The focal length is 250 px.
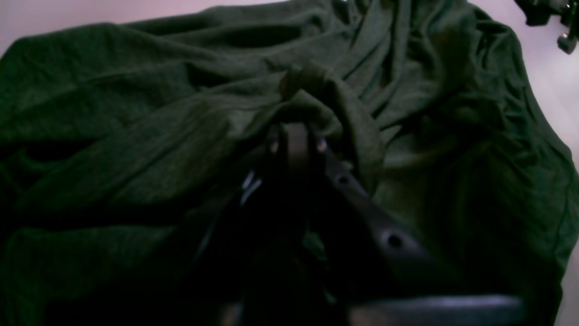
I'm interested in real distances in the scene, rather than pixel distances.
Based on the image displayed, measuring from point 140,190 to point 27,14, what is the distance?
0.430 ft

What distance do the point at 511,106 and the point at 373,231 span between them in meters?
0.31

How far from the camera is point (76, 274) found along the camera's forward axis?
9.3 centimetres

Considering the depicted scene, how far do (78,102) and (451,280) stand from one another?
16.0 cm

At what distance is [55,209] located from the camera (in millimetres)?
98

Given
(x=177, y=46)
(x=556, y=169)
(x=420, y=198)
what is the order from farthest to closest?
(x=556, y=169) > (x=420, y=198) > (x=177, y=46)

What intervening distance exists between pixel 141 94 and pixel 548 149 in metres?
0.39

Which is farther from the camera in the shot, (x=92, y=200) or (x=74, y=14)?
(x=74, y=14)

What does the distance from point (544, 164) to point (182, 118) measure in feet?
1.14

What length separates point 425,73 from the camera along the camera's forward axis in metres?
0.22

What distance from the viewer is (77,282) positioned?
9.3 centimetres

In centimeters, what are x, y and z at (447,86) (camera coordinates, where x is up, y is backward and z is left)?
(7.0, -21.8, -13.6)

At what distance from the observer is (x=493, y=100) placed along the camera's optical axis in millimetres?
230

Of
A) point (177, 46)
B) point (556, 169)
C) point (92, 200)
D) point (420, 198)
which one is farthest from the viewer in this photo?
point (556, 169)

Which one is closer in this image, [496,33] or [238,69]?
[238,69]

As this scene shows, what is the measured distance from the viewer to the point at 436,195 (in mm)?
193

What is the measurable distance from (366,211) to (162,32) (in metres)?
0.16

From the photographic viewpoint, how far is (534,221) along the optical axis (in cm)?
20.9

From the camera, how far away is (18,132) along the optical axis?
4.05 inches

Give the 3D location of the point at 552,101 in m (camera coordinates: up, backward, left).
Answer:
(0.091, -0.341, -0.365)

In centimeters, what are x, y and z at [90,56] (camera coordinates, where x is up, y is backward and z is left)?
(5.6, -12.4, 10.5)

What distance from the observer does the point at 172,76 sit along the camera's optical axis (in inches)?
5.34
